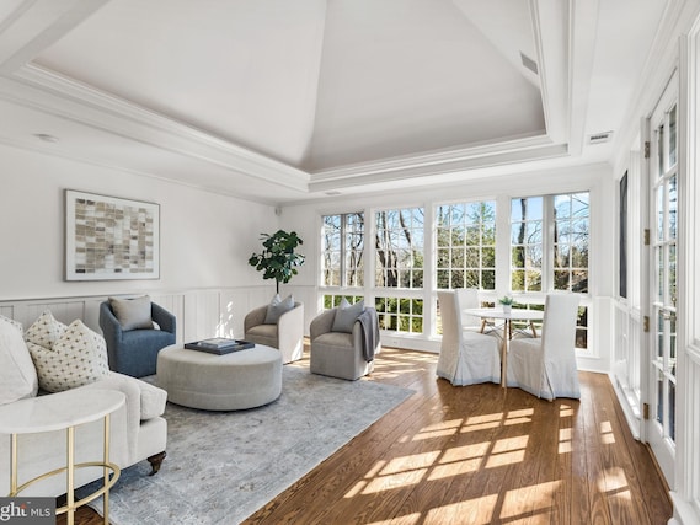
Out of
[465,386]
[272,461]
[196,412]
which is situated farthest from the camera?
[465,386]

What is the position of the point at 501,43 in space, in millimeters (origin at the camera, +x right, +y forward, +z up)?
(1211, 3029, 1748)

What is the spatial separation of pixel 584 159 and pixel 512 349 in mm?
2254

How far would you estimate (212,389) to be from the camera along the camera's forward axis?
316cm

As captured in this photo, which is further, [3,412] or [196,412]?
[196,412]

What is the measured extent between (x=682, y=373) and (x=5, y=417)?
9.42ft

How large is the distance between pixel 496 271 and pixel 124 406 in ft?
14.2

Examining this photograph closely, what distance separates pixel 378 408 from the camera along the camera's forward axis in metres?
3.29

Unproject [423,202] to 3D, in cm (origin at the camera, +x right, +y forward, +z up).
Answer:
(109, 563, 89)

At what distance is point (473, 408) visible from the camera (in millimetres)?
3274

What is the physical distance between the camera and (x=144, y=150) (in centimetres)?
399

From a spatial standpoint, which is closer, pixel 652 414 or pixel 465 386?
pixel 652 414

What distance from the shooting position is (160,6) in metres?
2.81

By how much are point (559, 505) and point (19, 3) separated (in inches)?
149

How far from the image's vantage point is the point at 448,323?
13.4 ft

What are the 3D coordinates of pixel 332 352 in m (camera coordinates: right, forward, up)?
(-0.18, 4.19, -0.98)

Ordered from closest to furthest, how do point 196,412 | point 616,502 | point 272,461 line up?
point 616,502
point 272,461
point 196,412

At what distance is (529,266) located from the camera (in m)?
4.81

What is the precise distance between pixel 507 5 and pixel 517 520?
3.00 m

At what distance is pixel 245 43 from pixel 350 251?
3647mm

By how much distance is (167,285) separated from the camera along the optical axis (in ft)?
17.5

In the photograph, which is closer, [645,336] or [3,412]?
[3,412]

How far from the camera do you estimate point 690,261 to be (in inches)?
65.3
